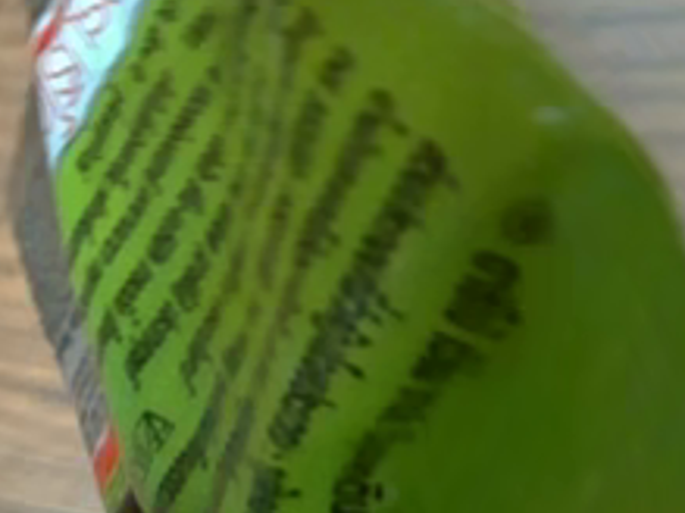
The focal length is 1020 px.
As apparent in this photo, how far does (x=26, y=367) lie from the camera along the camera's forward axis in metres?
0.255

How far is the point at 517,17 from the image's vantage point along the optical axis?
8.76 inches

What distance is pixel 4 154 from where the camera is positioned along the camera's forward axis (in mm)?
244

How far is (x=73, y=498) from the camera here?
0.261 metres

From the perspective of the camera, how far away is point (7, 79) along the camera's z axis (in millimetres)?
240

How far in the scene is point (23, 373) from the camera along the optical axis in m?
0.255
